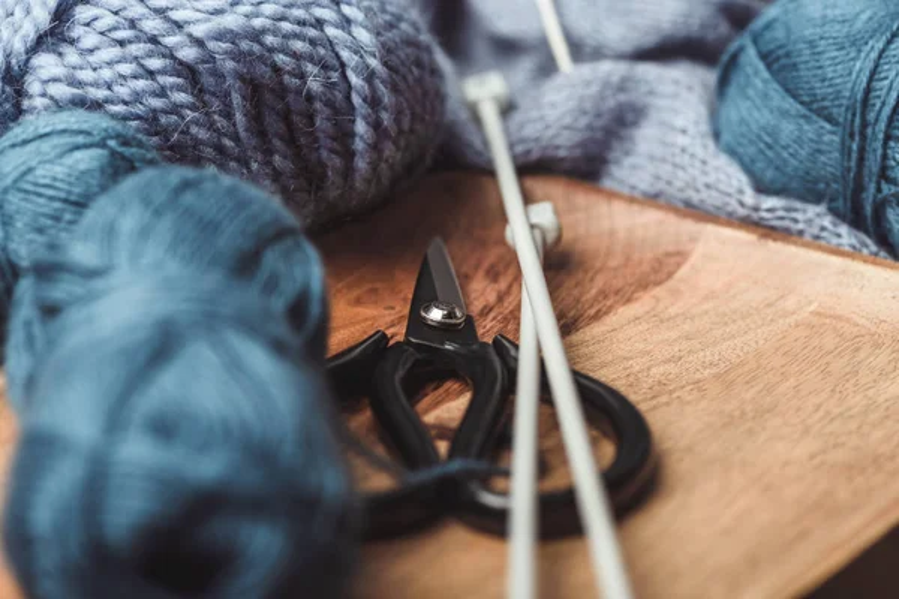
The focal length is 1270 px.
Input: 2 centimeters wide hole, the scissors handle at (615, 476) pass or not
Output: no
Input: will need to grip the scissors blade at (438, 300), how wide is it
(Unit: centimetres)
Output: 1.4 centimeters
Input: Which is further off, the scissors handle at (615, 476) or the scissors blade at (438, 300)?
Output: the scissors blade
